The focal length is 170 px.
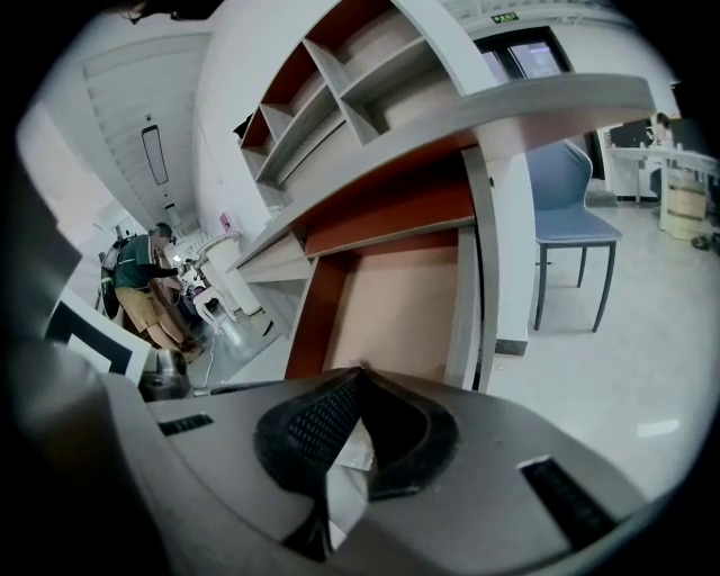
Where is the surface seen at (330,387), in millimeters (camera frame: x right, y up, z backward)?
(-17, -54, -79)

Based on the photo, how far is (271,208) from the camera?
48.4 centimetres

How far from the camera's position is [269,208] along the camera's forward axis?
19.10 inches

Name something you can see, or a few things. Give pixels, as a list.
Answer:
- white scrap (347, 464)
- blue chair (567, 214)

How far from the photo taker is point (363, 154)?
0.218 ft

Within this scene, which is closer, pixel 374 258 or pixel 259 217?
pixel 374 258

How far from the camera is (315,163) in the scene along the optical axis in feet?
1.941

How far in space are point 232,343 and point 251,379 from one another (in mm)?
616

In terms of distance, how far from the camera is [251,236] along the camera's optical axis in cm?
139.2

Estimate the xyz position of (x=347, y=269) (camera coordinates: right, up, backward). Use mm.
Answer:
(-24, 23, -265)

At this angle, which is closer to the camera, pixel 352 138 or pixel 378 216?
pixel 378 216

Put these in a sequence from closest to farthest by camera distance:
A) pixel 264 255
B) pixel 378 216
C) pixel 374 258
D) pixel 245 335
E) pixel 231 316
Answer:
pixel 378 216
pixel 374 258
pixel 264 255
pixel 245 335
pixel 231 316

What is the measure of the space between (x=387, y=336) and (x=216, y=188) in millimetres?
2361

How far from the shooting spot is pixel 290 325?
0.822 meters

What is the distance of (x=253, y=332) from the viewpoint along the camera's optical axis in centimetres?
106.8

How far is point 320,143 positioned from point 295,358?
714mm

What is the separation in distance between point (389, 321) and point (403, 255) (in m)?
0.082

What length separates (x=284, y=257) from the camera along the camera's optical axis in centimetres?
27.8
